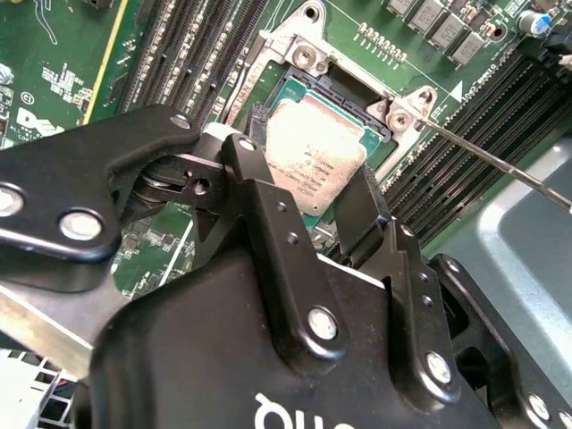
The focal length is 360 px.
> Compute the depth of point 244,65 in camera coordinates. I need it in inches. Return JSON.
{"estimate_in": 5.4}
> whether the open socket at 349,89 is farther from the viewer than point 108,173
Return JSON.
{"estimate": true}
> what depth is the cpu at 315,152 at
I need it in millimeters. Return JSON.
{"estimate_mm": 149}
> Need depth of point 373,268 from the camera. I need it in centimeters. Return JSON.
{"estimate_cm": 11.6}
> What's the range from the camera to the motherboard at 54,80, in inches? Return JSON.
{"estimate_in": 5.6}
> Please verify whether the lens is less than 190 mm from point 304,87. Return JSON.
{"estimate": true}
